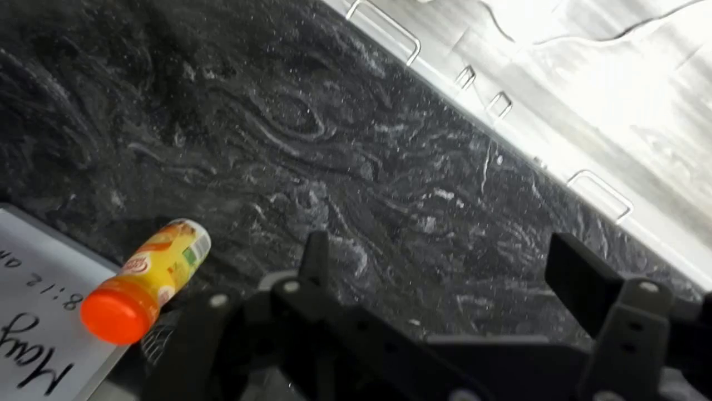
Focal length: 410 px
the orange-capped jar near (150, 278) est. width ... 6.4 cm
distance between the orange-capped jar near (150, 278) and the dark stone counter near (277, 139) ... 20.6 cm
